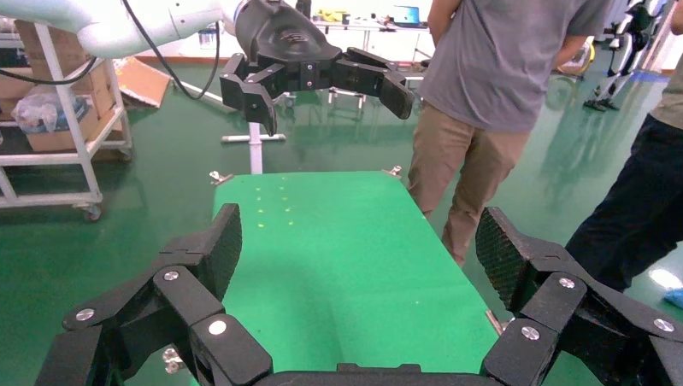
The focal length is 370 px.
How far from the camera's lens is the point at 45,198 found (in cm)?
206.7

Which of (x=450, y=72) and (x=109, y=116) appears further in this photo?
(x=109, y=116)

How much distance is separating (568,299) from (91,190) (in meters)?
2.469

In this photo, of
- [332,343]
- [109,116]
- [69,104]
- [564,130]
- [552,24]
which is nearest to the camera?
[332,343]

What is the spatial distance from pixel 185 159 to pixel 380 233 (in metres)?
2.180

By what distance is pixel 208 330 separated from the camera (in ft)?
0.267

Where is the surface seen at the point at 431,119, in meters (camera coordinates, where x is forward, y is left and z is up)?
(1.289, -0.309, 0.255)

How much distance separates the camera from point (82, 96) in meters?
2.164

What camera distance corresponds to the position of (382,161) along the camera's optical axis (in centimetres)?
300.7

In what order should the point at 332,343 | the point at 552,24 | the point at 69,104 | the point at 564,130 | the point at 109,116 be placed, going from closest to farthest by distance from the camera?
1. the point at 332,343
2. the point at 552,24
3. the point at 69,104
4. the point at 109,116
5. the point at 564,130

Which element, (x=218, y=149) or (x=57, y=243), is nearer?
(x=57, y=243)

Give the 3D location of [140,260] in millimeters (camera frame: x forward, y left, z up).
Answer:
(1841, 1004, -335)

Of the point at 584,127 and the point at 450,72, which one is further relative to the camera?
the point at 584,127

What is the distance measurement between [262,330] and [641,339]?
74.6cm

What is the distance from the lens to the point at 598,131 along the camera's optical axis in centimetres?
376.1

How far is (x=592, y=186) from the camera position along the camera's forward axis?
287.6 centimetres

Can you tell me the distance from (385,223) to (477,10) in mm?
662

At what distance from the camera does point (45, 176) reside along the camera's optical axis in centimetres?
241.1

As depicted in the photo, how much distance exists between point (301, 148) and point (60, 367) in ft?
10.541

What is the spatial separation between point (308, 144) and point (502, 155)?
7.154ft

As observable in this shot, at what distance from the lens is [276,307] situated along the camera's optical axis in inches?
31.61

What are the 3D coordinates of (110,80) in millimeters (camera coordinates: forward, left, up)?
(2614, 1637, 797)

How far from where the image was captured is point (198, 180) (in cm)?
249.2
